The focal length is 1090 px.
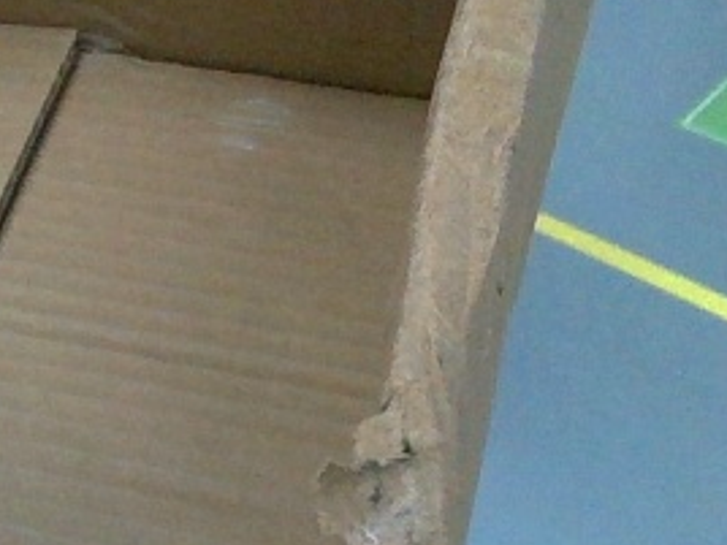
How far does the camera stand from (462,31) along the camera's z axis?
3.79 inches

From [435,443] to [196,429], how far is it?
0.22 meters

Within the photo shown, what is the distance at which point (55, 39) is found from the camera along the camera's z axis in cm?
35.5

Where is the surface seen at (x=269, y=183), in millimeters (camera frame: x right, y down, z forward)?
(-28, -27, 329)

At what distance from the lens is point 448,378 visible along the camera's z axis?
0.256 ft

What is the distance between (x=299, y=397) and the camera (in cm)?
28.8

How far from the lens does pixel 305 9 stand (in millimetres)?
322

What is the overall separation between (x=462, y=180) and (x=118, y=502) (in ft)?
0.69

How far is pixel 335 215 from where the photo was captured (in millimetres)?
321

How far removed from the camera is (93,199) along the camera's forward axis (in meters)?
0.33

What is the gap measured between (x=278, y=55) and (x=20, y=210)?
0.304ft

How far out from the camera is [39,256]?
31.6 cm

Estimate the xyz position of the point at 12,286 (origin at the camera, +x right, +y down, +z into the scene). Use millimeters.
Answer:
(-102, 4, 311)

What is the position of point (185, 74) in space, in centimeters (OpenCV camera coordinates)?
(-5.8, -6.4, 35.2)

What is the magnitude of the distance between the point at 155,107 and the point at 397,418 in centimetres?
28.6

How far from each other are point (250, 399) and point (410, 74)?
0.371 feet

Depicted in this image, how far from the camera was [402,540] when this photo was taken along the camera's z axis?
3.11 inches
